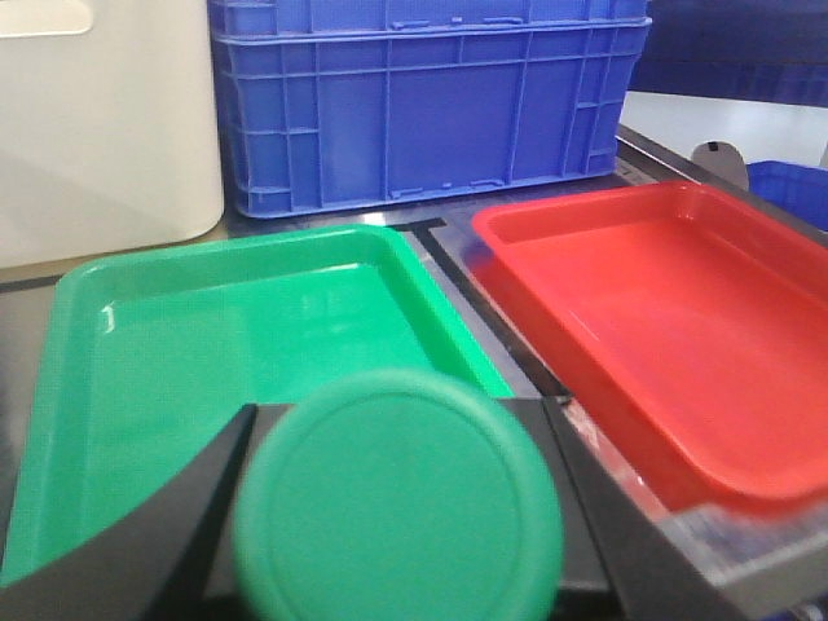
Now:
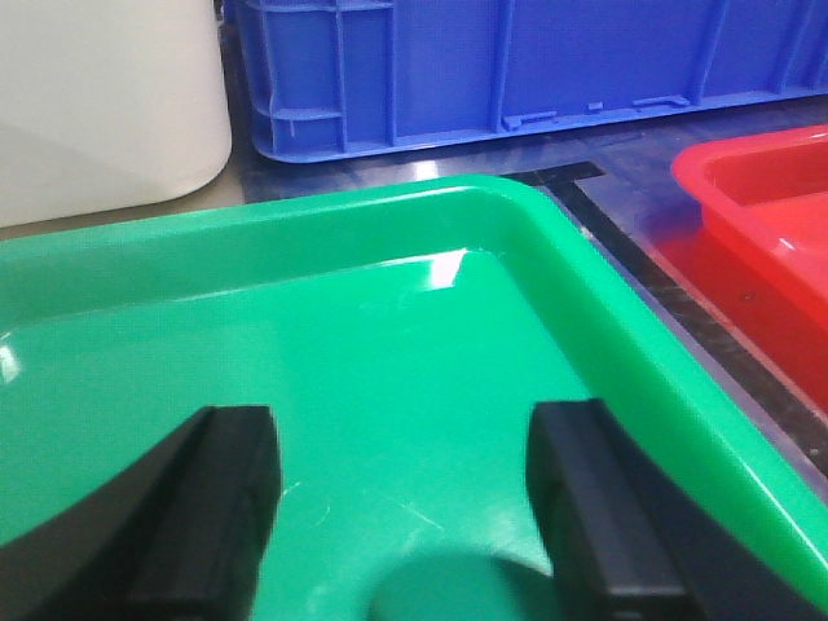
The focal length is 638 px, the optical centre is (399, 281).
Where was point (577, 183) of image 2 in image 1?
[430, 229]
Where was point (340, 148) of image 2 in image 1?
[289, 209]
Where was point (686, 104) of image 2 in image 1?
[502, 184]
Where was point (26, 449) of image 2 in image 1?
[130, 354]
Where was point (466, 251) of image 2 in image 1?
[356, 264]
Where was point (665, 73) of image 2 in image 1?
[488, 166]
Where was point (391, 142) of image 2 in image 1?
[320, 206]
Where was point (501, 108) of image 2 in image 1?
[387, 186]
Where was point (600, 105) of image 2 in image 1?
[450, 184]
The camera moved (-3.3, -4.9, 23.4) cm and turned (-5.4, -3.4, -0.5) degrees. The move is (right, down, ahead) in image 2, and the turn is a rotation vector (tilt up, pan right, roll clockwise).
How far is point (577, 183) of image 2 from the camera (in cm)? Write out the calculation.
Match in image 1: (430, 229)
Lens distortion: small
With the camera's turn undone = (430, 229) rotated by (5.4, 3.4, 0.5) degrees = (469, 168)
Disparity in x = 469 − 577 = -108 px
Pixels from centre = 469 − 399 = 70 px
Depth = (focal length × move right − pixels from centre × move ahead) ÷ disparity = (638 × (-3.3) − 70 × 23.4) ÷ (-108) = (-2105.4 − 1638) ÷ (-108) = -3743.4 ÷ (-108) = 34.7 cm
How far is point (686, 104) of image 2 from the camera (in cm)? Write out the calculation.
Match in image 1: (502, 184)
Lens distortion: small
With the camera's turn undone = (502, 184) rotated by (5.4, 3.4, 0.5) degrees = (545, 121)
Disparity in x = 545 − 686 = -141 px
Pixels from centre = 545 − 399 = 146 px
Depth = (focal length × move right − pixels from centre × move ahead) ÷ disparity = (638 × (-3.3) − 146 × 23.4) ÷ (-141) = (-2105.4 − 3416.4) ÷ (-141) = -5521.8 ÷ (-141) = 39.2 cm
